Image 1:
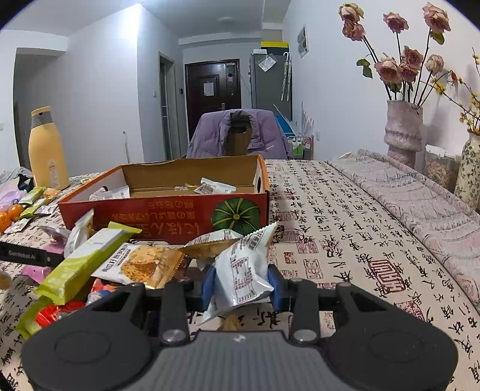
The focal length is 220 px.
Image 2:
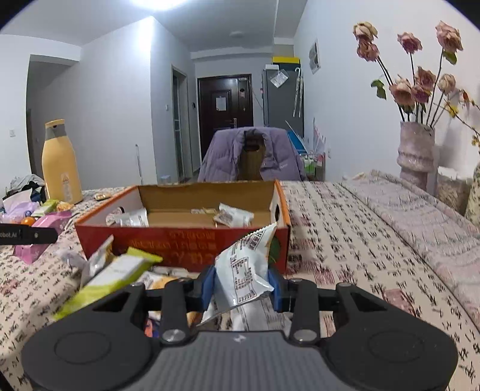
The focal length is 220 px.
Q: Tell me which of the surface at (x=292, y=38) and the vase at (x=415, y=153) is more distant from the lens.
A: The surface at (x=292, y=38).
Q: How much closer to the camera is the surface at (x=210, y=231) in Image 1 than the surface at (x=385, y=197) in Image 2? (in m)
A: 0.26 m.
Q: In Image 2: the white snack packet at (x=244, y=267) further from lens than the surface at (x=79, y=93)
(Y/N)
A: N.
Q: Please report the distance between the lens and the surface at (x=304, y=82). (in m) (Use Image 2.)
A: Roughly 2.50 m.
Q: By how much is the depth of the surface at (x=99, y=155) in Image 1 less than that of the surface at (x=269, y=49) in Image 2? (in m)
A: 1.00 m.
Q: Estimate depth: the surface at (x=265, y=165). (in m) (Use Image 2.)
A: Roughly 1.22 m.
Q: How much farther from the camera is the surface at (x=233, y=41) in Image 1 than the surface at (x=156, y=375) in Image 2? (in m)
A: 3.54 m.
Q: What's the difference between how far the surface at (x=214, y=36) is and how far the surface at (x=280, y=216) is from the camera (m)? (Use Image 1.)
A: Roughly 3.04 m.
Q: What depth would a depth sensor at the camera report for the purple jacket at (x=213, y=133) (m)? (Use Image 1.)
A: Roughly 1.20 m.
